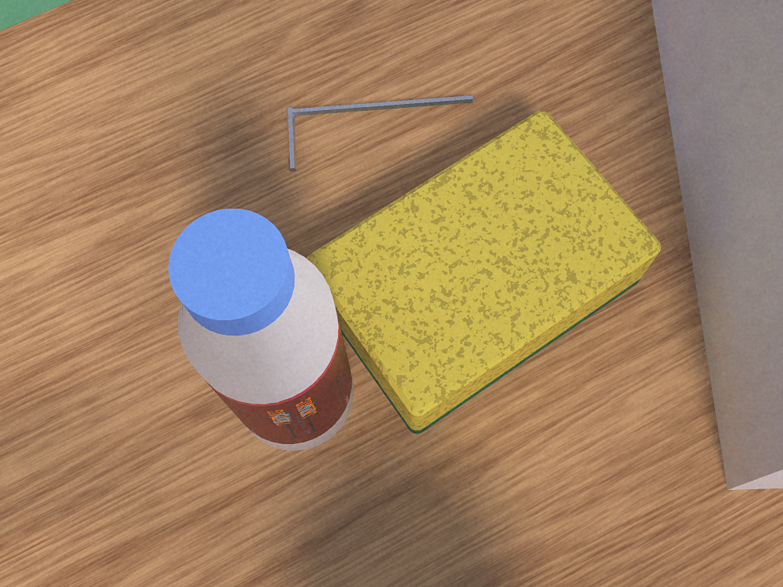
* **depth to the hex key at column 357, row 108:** 392mm
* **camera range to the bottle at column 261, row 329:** 228mm
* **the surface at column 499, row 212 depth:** 336mm
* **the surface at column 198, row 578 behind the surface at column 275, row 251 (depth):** 108mm
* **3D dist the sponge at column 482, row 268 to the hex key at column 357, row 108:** 108mm
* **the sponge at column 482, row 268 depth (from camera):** 329mm
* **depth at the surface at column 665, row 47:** 393mm
